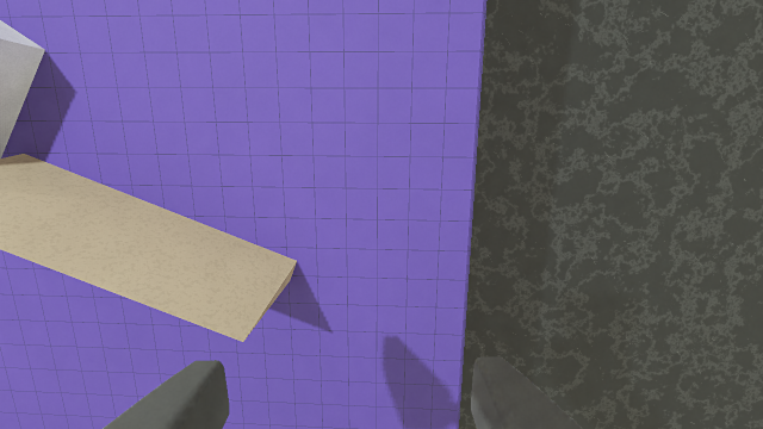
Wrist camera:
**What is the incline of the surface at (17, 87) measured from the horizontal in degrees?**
90

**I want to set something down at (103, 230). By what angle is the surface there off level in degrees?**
78

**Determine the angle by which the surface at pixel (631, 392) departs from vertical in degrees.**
90

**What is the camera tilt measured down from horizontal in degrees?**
77

